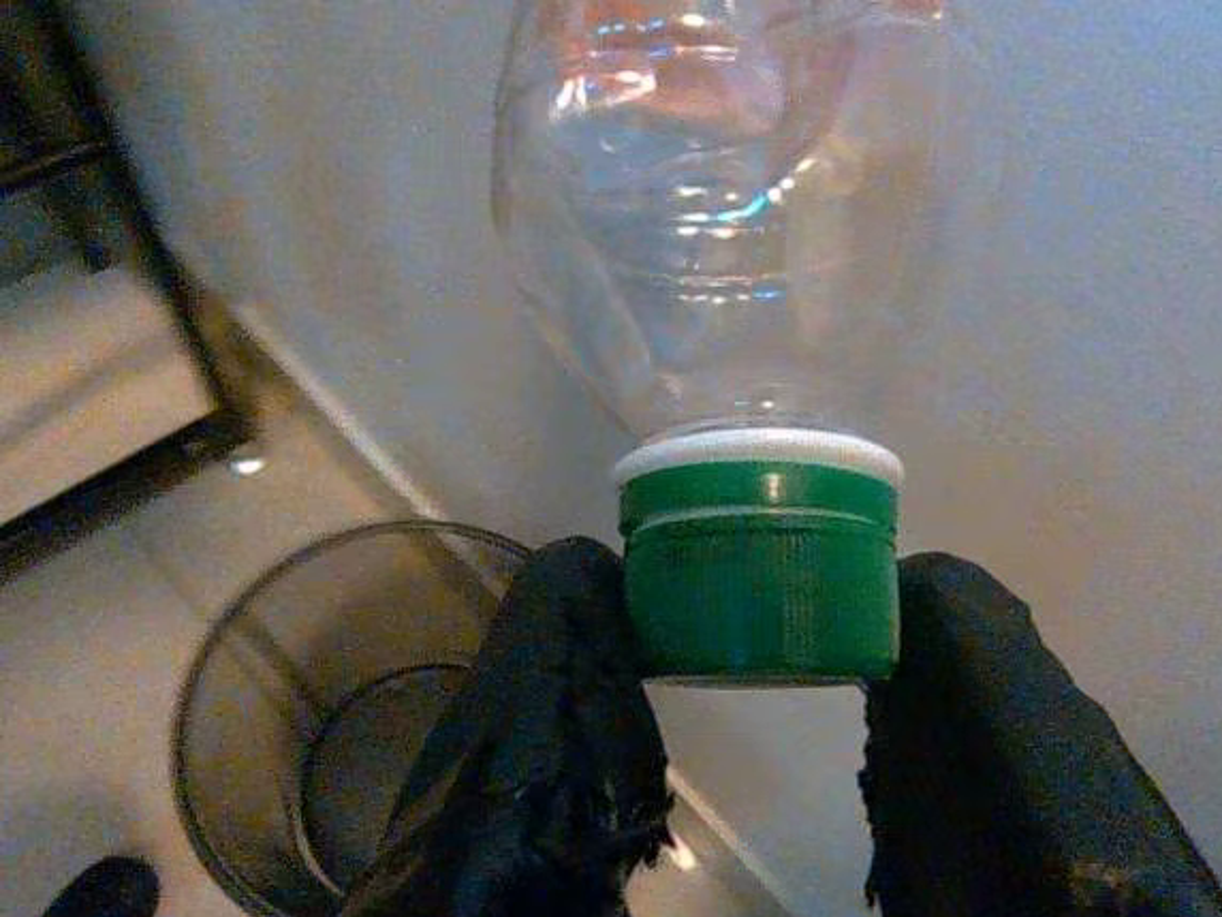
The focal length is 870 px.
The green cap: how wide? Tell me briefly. 0.025 metres, roughly.
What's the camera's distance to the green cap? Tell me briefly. Depth: 0.076 metres.
